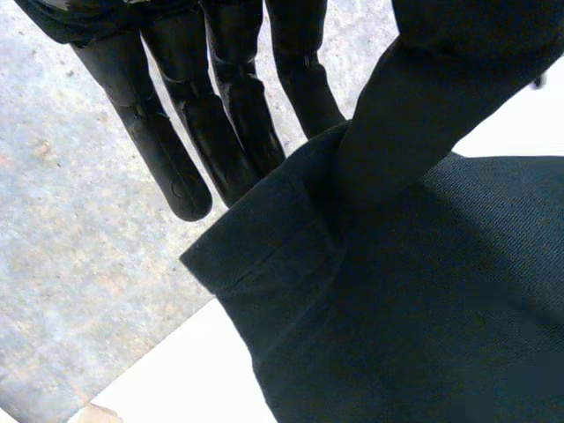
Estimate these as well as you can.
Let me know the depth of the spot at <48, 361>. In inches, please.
24.2 inches.

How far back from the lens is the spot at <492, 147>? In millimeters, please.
553 millimeters.

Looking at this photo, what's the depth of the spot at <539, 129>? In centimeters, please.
51.4 centimeters.

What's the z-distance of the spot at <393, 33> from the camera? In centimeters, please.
84.1 centimeters.

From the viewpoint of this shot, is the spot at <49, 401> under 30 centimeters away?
No.

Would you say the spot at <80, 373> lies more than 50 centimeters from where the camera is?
Yes.

